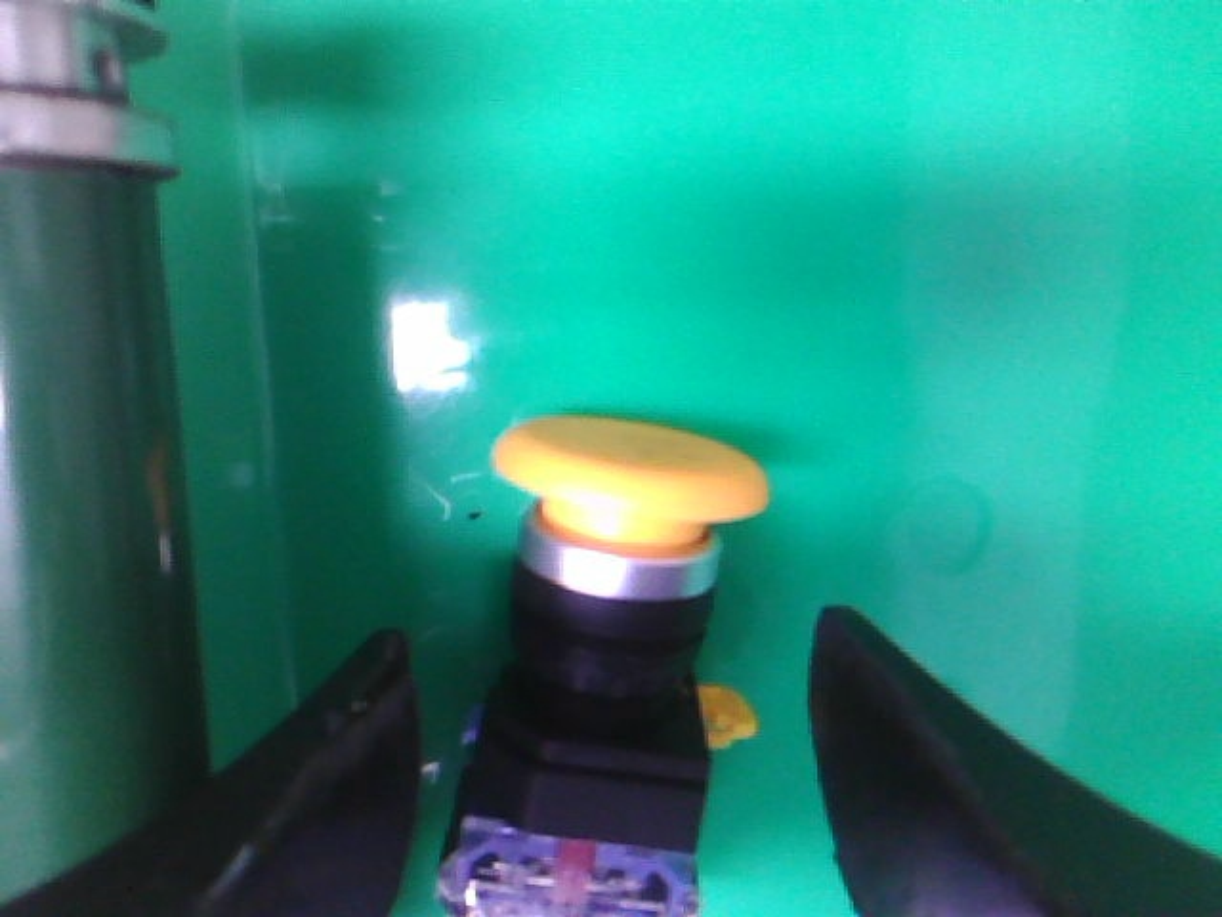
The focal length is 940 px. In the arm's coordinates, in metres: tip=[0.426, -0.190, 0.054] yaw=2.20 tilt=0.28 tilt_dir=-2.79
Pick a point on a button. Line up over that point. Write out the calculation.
Button: at (631, 476)
Going straight down, the gripper lands at: (624, 675)
Error right in the picture ≈ 0.002 m
Error up in the picture ≈ 0.026 m
Picture right, in the arm's axes = (cos(yaw), sin(yaw)) = (cos(2.20), sin(2.20)) = (-0.589, 0.808)
Picture up, in the arm's axes = (-sin(yaw), cos(yaw)) = (-0.808, -0.589)
Move = error right × picture right + error up × picture up = 0.002 × (-0.589, 0.808) + 0.026 × (-0.808, -0.589) = (-0.022, -0.014) m
New position = tip + move = (0.426, -0.190) + (-0.022, -0.014) = (0.404, -0.204) m
Length of the move = √((-0.022)² + (-0.014)²) = 0.026 m
Lined up already (within 0.02 m)? 0.026 ≥ 0.02, so no
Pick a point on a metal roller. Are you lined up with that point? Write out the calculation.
Metal roller: at (77, 480)
Going straight down, the gripper lands at: (624, 675)
Error right in the picture ≈ -0.051 m
Error up in the picture ≈ 0.031 m
Picture right, in the arm's axes = (cos(yaw), sin(yaw)) = (cos(2.20), sin(2.20)) = (-0.589, 0.808)
Picture up, in the arm's axes = (-sin(yaw), cos(yaw)) = (-0.808, -0.589)
Move = error right × picture right + error up × picture up = -0.051 × (-0.589, 0.808) + 0.031 × (-0.808, -0.589) = (0.005, -0.059) m
New position = tip + move = (0.426, -0.190) + (0.005, -0.059) = (0.431, -0.249) m
Length of the move = √(0.005² + (-0.059)²) = 0.059 m
Lined up (within 0.02 m)? 0.059 ≥ 0.02, so no
